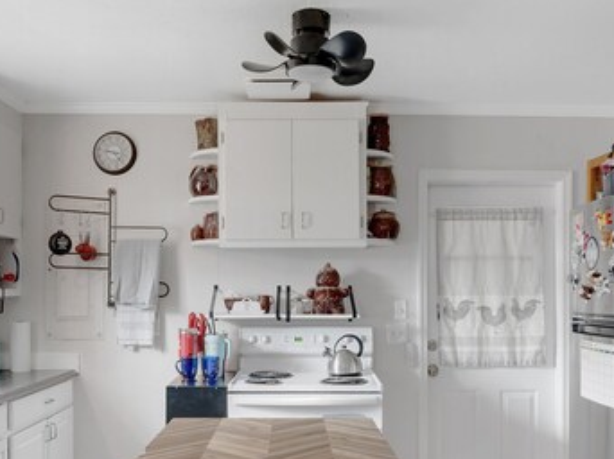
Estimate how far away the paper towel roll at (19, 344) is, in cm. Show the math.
Edge pixels: (20, 321), (21, 373)
True size ≈ 28.4 cm
Size in the image = √((21 − 20)² + (373 − 321)²) = 52 px
Focal length ≈ 740 px
Distance = focal length × true size ÷ size in the image = 740 × 28.4 ÷ 52 = 404.2 cm
